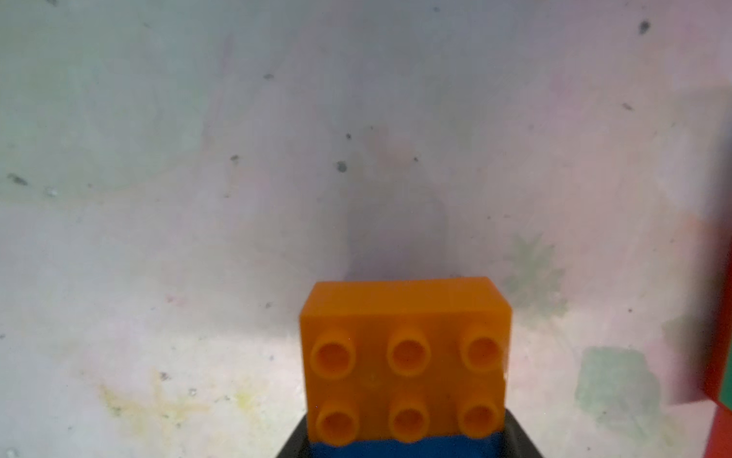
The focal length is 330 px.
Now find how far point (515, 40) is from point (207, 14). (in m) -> 0.084 m
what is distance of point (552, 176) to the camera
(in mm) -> 99 mm
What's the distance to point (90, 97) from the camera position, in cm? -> 9.9 cm
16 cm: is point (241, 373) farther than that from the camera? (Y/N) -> N
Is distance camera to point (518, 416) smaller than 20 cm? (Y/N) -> Y
